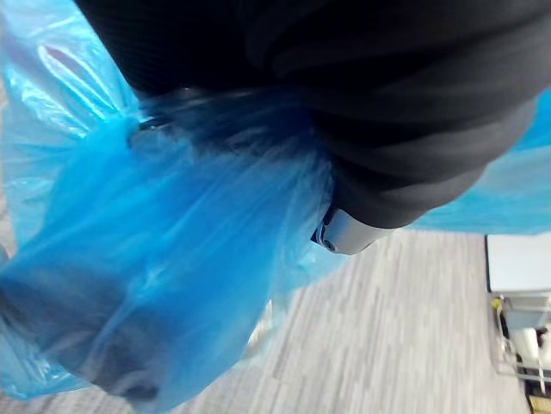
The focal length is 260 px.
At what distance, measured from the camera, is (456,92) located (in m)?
0.039

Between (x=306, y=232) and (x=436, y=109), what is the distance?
5.4 cm

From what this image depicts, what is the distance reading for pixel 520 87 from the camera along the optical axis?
0.127 ft

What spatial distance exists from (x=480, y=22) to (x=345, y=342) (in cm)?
134.1

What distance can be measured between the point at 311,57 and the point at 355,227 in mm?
48

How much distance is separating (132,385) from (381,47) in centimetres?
13.7

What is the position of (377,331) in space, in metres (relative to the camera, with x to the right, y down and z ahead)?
(0.514, 0.629, 1.416)

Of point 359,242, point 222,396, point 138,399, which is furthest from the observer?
point 222,396

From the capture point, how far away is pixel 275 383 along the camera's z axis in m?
0.892

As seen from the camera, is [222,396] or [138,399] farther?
[222,396]

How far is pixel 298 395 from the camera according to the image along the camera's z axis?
95.3cm

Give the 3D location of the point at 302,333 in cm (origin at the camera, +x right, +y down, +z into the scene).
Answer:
(7.8, 45.8, 101.4)

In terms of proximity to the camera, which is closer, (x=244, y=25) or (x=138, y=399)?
(x=244, y=25)

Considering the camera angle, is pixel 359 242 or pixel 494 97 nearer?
pixel 494 97

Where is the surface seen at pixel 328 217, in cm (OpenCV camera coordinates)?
(1.5, 0.1, 8.3)

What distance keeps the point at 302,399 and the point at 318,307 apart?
32.9cm

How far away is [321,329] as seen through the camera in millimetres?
1097

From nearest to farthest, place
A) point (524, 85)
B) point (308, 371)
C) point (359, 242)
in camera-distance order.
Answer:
point (524, 85) → point (359, 242) → point (308, 371)

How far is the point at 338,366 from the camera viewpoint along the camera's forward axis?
1136 mm

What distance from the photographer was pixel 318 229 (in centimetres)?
9.2

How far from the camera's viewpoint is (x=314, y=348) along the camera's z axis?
3.442 ft

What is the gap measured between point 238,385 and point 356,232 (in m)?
0.889

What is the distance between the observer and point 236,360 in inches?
4.59
